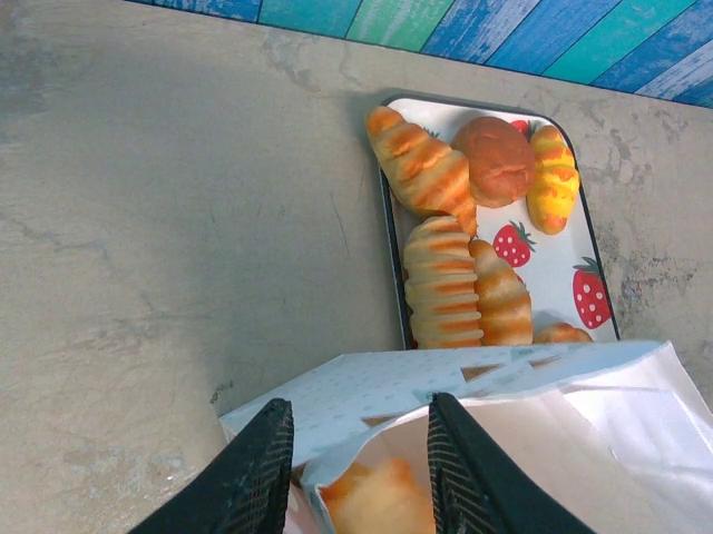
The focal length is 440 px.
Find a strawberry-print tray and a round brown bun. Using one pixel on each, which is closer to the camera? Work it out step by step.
Strawberry-print tray: pixel (558, 266), depth ≈ 48.5 cm
Round brown bun: pixel (498, 152), depth ≈ 42.5 cm
Depths: 42.5 < 48.5
Closer to the camera: round brown bun
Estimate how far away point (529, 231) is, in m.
0.480
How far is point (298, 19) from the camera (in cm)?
44.0
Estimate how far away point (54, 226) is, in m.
0.308
